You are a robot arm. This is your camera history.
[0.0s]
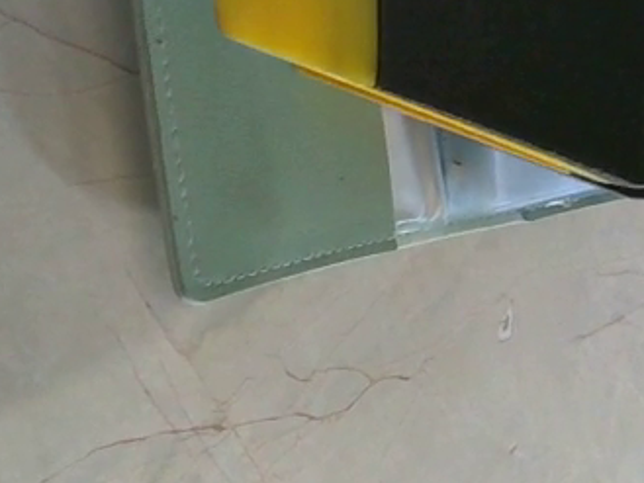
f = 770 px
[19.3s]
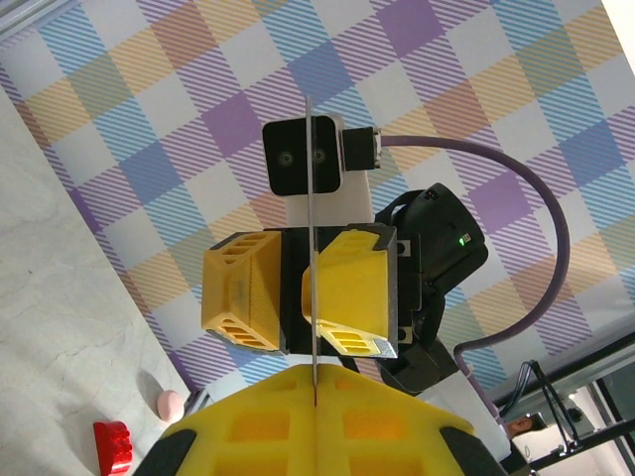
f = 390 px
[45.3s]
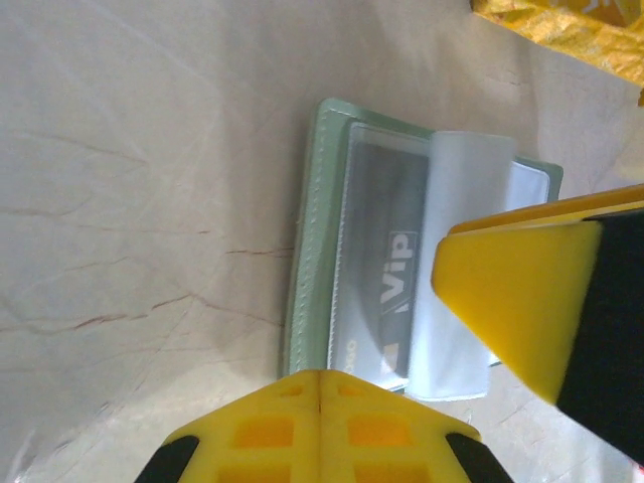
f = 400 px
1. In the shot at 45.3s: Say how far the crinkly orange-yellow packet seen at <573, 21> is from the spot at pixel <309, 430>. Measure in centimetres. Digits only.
17.3
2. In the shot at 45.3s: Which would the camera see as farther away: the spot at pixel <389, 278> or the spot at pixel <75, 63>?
spot at pixel <389, 278>
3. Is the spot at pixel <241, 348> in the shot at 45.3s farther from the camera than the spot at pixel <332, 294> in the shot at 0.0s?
No.
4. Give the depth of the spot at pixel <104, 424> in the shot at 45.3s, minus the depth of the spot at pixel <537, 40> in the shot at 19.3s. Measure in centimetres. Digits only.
-57.0
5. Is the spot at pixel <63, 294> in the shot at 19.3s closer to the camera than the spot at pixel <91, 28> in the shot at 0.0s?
No.
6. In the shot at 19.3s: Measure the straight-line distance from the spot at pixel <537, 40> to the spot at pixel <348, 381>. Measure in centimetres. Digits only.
79.6
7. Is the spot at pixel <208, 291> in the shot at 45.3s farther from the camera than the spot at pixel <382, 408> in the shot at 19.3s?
Yes.
